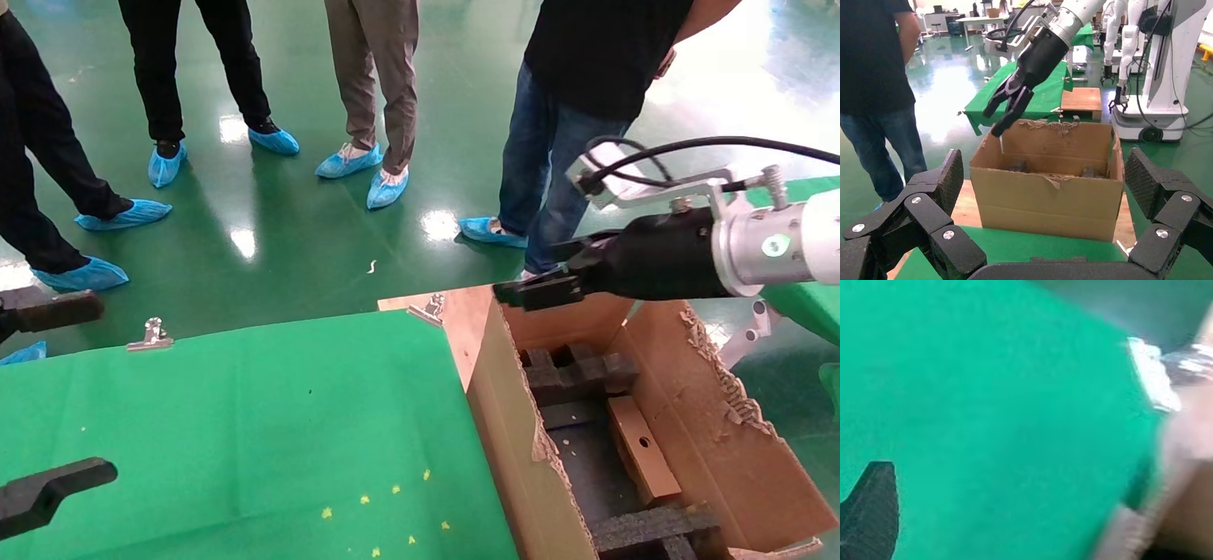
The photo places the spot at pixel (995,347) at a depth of 529 millimetres.
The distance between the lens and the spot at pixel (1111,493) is 476 millimetres.
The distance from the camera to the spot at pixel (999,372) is 521 millimetres.
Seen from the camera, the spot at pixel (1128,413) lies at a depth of 497 millimetres.
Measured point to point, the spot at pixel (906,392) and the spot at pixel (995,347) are 87 millimetres apart.
